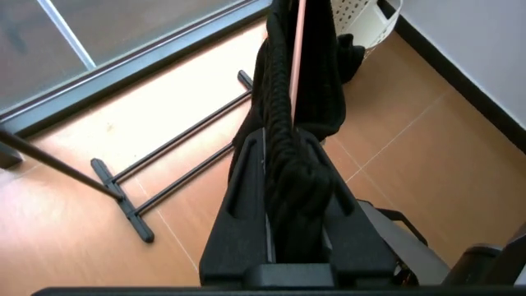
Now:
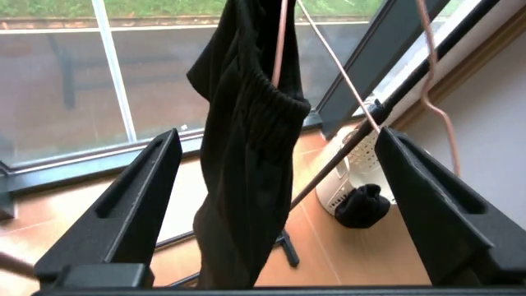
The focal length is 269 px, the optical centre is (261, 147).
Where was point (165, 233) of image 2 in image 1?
[165, 139]
